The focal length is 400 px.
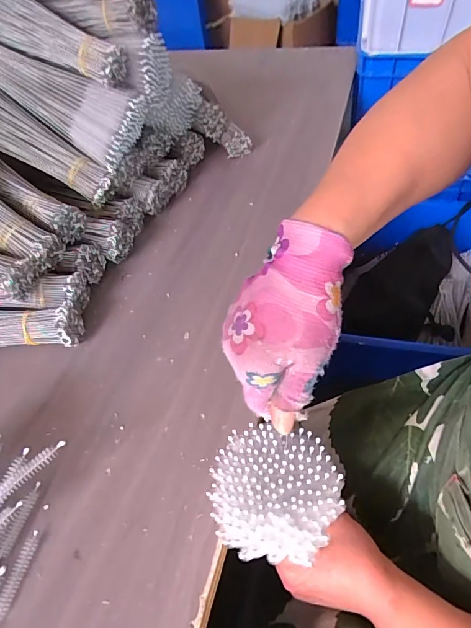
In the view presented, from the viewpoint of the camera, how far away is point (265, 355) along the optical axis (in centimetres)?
24.4

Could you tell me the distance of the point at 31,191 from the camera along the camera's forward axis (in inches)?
18.99

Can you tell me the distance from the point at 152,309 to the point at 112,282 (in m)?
0.08

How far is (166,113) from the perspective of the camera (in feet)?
1.93

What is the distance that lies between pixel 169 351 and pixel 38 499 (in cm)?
17.3

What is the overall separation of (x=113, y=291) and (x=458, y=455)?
401 mm

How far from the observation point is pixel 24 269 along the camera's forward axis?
41.5cm

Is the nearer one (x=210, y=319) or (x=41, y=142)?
(x=210, y=319)

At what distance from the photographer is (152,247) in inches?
20.93

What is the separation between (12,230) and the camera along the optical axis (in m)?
0.44

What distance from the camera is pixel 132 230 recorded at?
0.54 m

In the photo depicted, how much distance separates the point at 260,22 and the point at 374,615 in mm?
2375

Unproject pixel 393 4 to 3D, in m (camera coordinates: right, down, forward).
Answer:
(0.284, -0.543, 0.738)

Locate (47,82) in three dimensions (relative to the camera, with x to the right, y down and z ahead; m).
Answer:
(-0.220, -0.270, 0.509)

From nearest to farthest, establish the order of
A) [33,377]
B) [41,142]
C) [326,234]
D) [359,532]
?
[326,234]
[359,532]
[33,377]
[41,142]

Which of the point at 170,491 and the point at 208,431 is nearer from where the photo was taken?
the point at 170,491

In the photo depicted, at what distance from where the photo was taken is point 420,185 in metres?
0.28

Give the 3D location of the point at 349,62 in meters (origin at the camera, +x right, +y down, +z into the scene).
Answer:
(0.262, -0.563, 0.939)

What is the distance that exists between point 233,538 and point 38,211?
401mm

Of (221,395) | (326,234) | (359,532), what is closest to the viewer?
(326,234)

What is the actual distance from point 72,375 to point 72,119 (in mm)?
310

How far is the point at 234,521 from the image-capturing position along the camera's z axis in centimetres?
26.2
